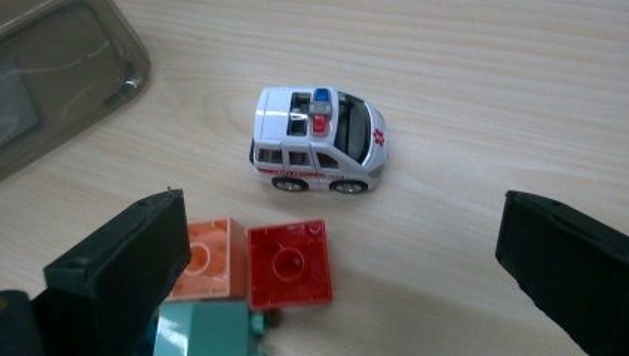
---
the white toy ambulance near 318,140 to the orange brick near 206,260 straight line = 6.6 centimetres
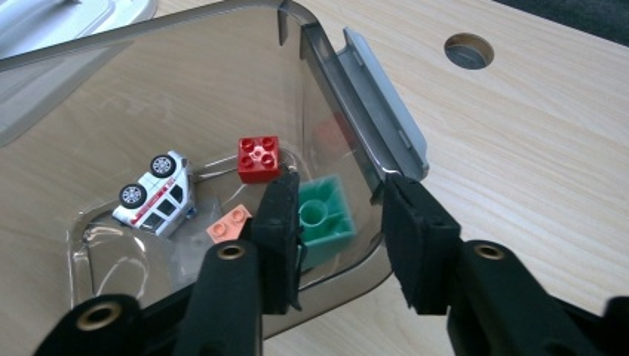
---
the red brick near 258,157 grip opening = 3.2 centimetres
